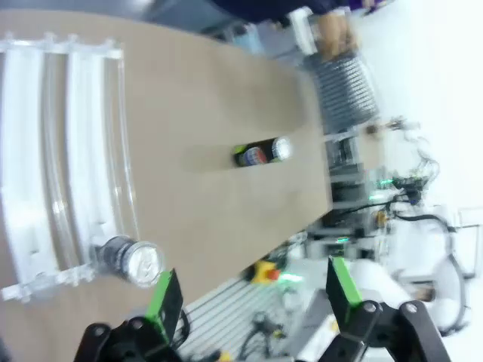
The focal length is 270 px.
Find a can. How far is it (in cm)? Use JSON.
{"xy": [272, 150], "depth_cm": 59.7}
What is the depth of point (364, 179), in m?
2.636
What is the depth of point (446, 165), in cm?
356.7
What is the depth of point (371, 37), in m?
3.910
